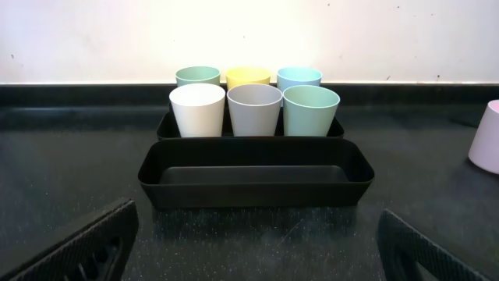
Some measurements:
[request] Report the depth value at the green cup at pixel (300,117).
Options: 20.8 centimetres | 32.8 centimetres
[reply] 32.8 centimetres
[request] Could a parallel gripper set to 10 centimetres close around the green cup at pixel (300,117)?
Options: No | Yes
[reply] Yes
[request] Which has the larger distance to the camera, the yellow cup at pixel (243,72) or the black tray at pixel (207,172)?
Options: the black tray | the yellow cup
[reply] the yellow cup
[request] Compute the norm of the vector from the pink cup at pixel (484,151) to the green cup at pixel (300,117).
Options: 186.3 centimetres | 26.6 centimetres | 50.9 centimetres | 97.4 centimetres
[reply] 26.6 centimetres
